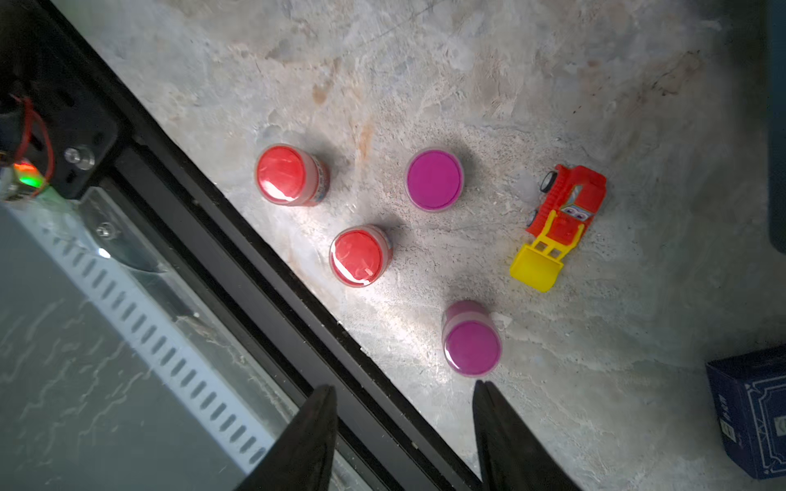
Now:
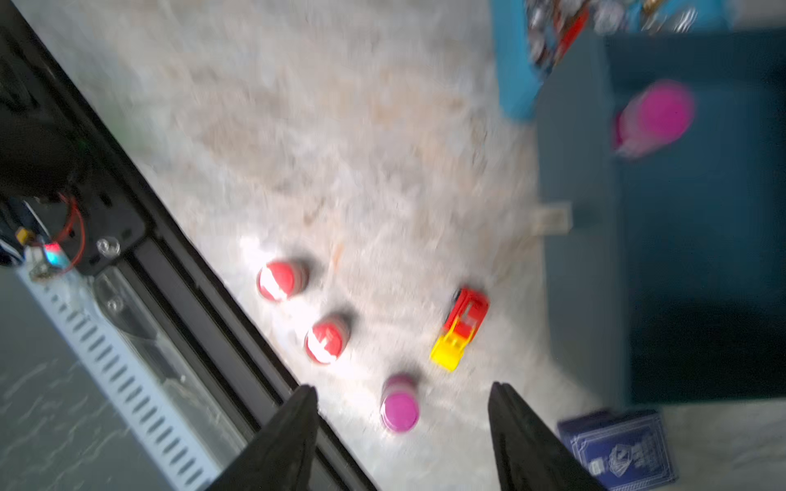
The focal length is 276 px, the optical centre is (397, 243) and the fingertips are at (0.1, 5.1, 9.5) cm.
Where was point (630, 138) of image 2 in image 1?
out of view
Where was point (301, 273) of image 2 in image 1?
[320, 172]
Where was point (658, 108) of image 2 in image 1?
out of view
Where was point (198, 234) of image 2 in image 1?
[184, 133]
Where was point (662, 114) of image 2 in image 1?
out of view
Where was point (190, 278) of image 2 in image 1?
[186, 194]
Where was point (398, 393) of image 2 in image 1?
[467, 323]
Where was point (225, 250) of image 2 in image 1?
[219, 150]
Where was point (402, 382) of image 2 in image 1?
[470, 309]
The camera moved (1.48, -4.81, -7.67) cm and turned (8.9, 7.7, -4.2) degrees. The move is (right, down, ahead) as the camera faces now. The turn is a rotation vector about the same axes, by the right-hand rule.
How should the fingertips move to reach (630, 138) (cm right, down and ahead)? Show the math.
In image 1: out of view, so can't triangulate
Estimated depth ≈ 18.5 cm
Right of the camera ≈ 15.7 cm
Down from the camera ≈ -6.6 cm
From the fingertips = (right, down, depth) − fingertips = (15.7, -6.6, 18.5) − (0.1, 5.1, 9.5) = (15.6, -11.7, 9.0) cm
Would closing now pinch that exact spot? no
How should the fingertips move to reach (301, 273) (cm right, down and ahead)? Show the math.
In image 1: (320, 172)
Lens distortion: small
Without the rotation = (320, 172) rotated by (-8.9, -7.7, 4.2) degrees = (285, 207)
Disparity in y = 207 − 273 = -66 px
Pixels from centre = 207 − 243 = -36 px
Depth = (focal length × move down − pixels from centre × move ahead) / disparity = (276 × (-4.81) − (-36) × (-7.67)) / (-66) = (-1327.56 − 276.12) / (-66) = -1603.68 / (-66) = 24.3 cm
Right of the camera = (x − centre x) × depth / focal length = (301 − 397) × 24.3 / 276 = -8.5 cm
Down from the camera = (y − centre y) × depth / focal length = (273 − 243) × 24.3 / 276 = 2.6 cm
From the fingertips = (right, down, depth) − fingertips = (-8.5, 2.6, 24.3) − (0.1, 5.1, 9.5) = (-8.6, -2.5, 14.8) cm
Would closing now pinch that exact spot? no
